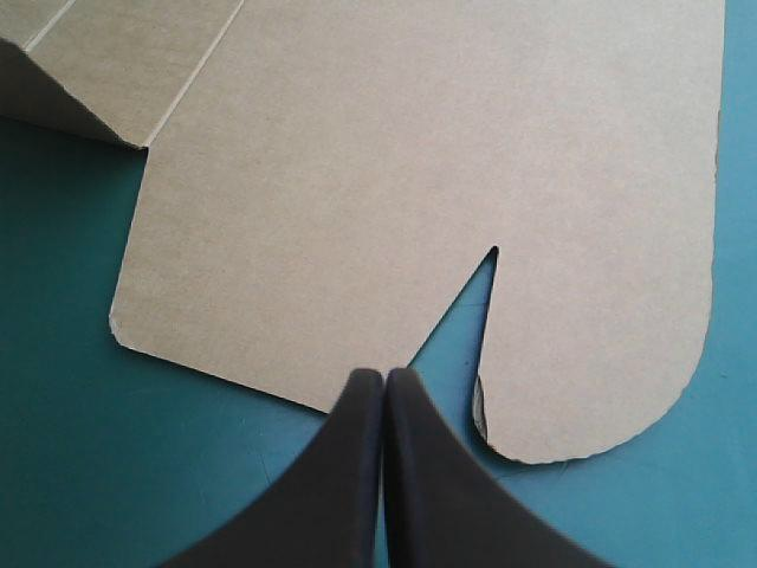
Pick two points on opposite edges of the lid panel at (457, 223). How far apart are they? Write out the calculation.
Real span ≈ 27.7 cm
Endpoints: (137, 207), (711, 236)
Span in pixels = sqrt((711 - 137)^2 + (236 - 207)^2) = 575 px
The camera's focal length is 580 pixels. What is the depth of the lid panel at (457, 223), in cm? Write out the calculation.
Distance = focal length * real span / span in pixels = 580 * 27.7 / 575 = 27.9 cm
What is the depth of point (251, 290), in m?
0.261
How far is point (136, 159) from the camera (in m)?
0.290
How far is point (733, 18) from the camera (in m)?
0.362
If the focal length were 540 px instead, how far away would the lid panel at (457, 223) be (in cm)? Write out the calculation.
Distance = focal length * real span / span in pixels = 540 * 27.7 / 575 = 26.0 cm
